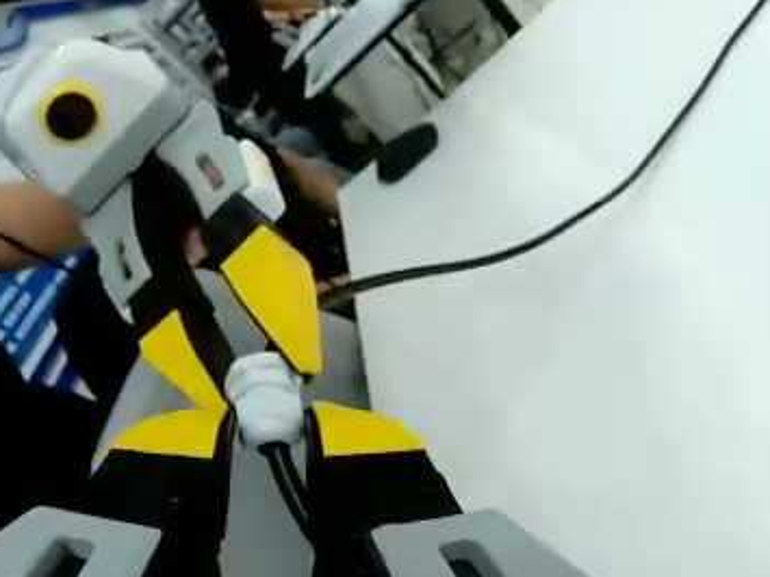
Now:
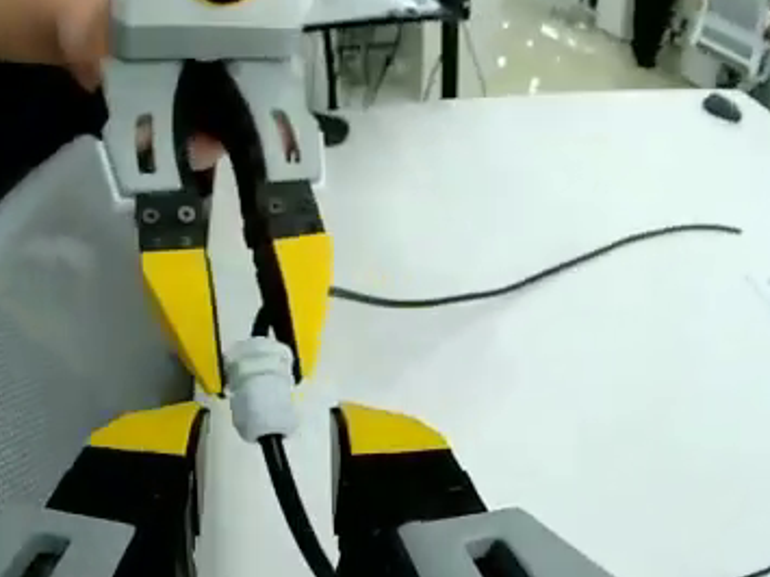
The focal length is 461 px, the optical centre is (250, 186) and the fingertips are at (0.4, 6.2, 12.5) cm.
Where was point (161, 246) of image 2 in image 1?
[151, 326]
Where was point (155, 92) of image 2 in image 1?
[119, 218]
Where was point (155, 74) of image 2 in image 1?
[116, 204]
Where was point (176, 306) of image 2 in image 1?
[170, 366]
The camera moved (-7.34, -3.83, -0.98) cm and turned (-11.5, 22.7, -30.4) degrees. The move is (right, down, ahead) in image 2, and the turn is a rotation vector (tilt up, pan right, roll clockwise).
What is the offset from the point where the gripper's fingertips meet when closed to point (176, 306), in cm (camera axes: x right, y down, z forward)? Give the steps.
Same point in image 1: (170, 366)
Lens distortion: small
Corrected for the turn = (170, 366) rotated by (11.5, -22.7, 30.4) degrees = (-100, 168)
Shift in x = -100 - 176 = -276 px
Pixels from centre = -100 - 250 = -350 px
Depth = (focal length * move right - pixels from centre * move ahead) / shift = (461 * (-7.34) - (-350) * (-0.98)) / (-276) = (-3383.74 - 343) / (-276) = -3726.74 / (-276) = 13.5 cm
Right of the camera = (x - centre x) * depth / focal length = (176 - 250) * 13.5 / 461 = -2.2 cm
Down from the camera = (y - centre y) * depth / focal length = (306 - 186) * 13.5 / 461 = 3.5 cm
Offset = (right, down, depth) - fingertips = (-2.2, 3.5, 13.5) - (0.4, 6.2, 12.5) = (-2.6, -2.7, 1.0) cm
Is that point where the fingertips would close? no
